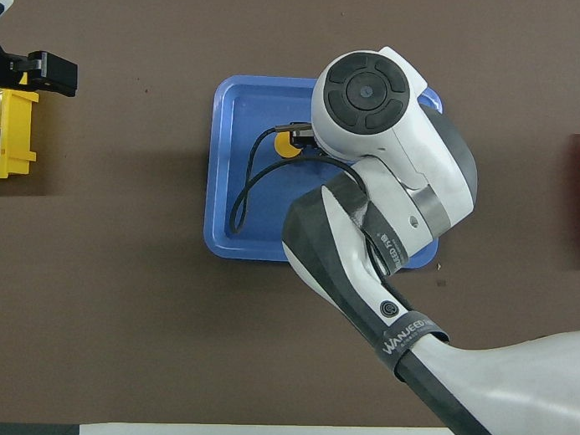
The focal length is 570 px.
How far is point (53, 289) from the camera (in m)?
0.823
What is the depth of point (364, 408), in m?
0.813
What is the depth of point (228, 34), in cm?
88.1
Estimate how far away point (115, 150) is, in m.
0.853
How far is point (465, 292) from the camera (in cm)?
83.6
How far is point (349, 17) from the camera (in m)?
0.878
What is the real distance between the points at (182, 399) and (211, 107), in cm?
42.0
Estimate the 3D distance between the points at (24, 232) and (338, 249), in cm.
59.5
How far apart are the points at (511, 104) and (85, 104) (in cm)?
63.7
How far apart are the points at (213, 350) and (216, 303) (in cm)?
6.6
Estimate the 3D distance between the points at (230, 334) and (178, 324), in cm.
7.7
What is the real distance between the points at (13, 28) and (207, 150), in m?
0.357
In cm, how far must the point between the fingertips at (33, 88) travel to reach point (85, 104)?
20.7
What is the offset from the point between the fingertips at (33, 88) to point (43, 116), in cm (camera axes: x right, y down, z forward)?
-9.2, 2.5, 20.4
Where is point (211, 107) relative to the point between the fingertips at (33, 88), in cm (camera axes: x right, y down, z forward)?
15.8, 1.1, 20.4
